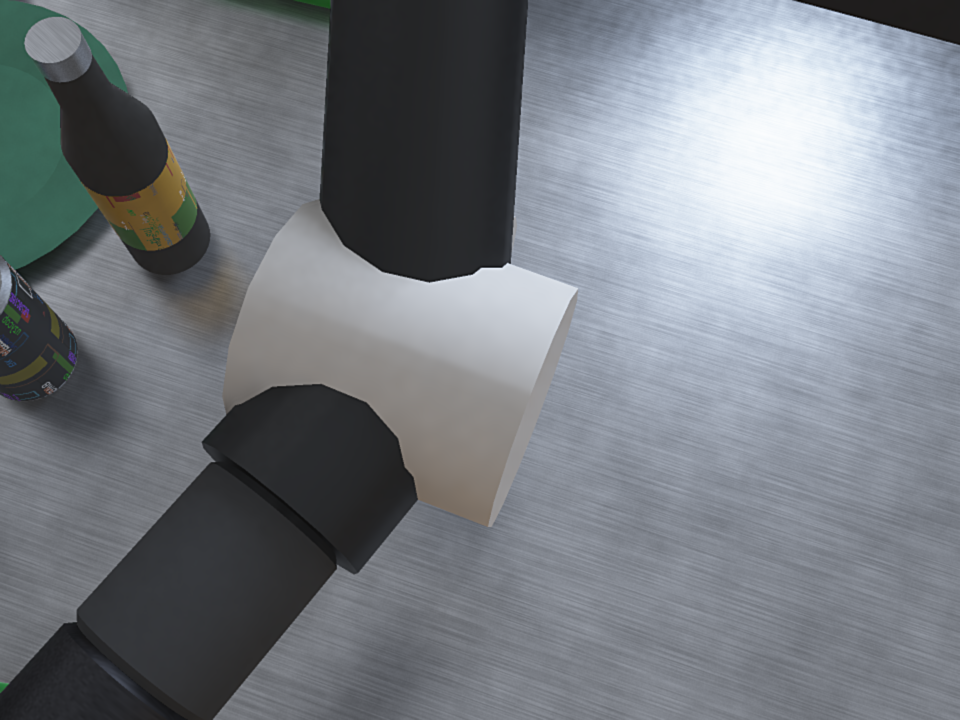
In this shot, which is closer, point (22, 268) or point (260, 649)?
point (260, 649)

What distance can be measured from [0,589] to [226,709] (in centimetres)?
17.2

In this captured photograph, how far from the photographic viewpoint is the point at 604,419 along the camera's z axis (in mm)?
729

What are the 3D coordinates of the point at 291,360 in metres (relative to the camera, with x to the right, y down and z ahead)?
(-0.062, 0.000, 0.342)

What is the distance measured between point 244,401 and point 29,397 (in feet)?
1.422

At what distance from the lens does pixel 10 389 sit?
70.3cm

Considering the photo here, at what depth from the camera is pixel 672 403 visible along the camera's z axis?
2.407 feet

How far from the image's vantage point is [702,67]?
2.734 ft

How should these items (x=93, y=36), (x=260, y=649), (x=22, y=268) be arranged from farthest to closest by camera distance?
(x=93, y=36) → (x=22, y=268) → (x=260, y=649)

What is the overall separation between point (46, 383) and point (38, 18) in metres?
0.314

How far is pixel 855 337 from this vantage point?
2.467 ft

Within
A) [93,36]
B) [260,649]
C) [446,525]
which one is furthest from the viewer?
[93,36]

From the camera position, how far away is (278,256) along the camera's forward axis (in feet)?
1.140

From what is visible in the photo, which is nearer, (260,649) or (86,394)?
(260,649)

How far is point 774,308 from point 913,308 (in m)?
0.101

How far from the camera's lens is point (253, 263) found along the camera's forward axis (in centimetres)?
77.0

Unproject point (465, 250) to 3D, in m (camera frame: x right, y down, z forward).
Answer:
(-0.005, -0.037, 0.351)

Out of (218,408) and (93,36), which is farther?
(93,36)

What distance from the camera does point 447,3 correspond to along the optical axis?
34.2 cm

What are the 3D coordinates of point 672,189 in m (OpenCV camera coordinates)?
(0.146, -0.130, 0.794)

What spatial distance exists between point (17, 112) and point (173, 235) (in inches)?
7.93

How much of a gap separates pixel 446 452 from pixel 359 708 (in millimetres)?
378

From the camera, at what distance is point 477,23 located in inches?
13.67
